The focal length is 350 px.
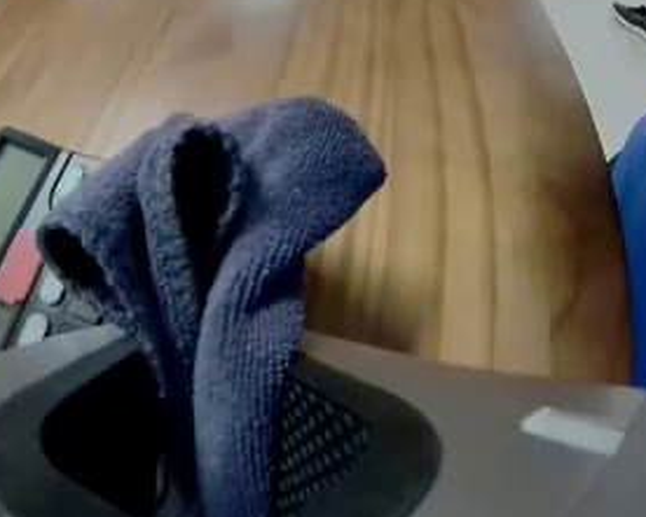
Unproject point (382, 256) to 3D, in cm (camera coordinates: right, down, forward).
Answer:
(2.4, -0.1, 15.5)

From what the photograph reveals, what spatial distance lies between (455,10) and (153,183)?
9.24 inches

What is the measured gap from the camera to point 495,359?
0.146 metres

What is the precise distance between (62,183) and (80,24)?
0.197 meters

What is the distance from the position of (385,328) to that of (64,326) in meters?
0.121

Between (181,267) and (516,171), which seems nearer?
(181,267)

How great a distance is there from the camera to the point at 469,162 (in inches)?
6.75

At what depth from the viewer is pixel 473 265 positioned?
0.157 m

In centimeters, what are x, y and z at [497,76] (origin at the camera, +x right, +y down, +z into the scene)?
(10.6, -9.5, 19.0)

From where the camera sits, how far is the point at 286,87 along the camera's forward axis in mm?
179

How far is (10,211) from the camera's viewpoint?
104 mm

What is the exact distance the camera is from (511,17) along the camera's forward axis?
0.679 feet

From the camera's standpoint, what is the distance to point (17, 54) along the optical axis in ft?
0.592

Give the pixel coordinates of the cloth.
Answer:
(230, 237)

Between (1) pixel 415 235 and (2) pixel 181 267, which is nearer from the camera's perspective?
(2) pixel 181 267

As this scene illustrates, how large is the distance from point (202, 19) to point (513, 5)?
22.4 centimetres

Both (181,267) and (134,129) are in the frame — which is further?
(134,129)

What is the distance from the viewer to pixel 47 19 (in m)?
0.194
